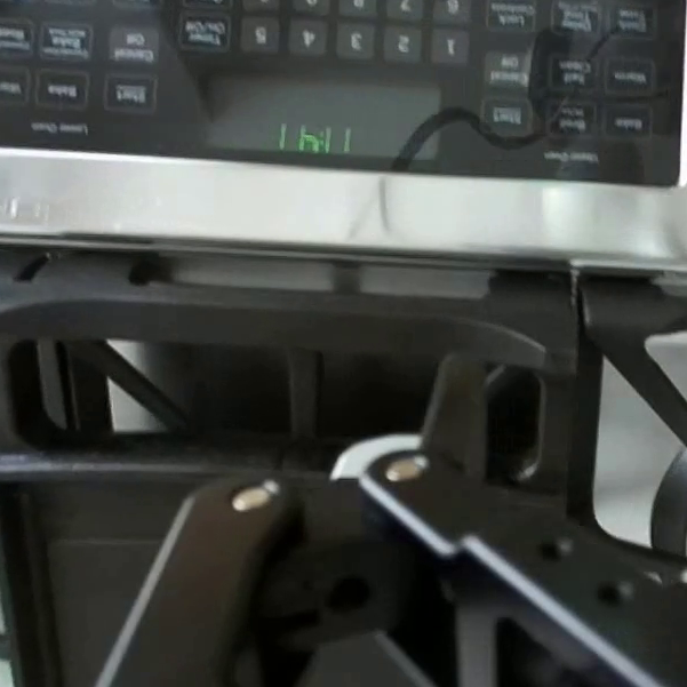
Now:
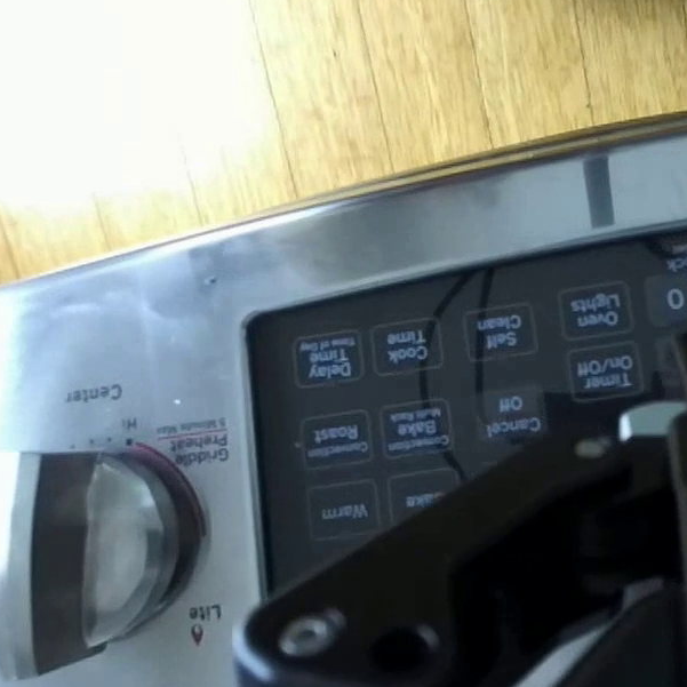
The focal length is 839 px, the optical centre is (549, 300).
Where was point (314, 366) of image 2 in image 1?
out of view
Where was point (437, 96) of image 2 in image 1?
out of view
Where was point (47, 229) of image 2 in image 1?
out of view
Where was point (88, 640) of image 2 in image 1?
out of view
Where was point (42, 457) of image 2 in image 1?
out of view
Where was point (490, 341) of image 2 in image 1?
out of view
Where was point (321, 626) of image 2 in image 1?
on the gripper
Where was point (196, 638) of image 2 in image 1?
out of view
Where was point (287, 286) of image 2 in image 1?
out of view
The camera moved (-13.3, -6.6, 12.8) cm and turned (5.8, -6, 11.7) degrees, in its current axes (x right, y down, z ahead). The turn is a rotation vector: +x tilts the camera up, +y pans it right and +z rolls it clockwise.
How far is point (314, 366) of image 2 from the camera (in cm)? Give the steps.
In image 1: out of view, so can't triangulate
Estimated depth: about 23.4 cm
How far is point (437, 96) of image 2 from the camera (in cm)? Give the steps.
In image 1: out of view, so can't triangulate
Estimated depth: about 110.2 cm
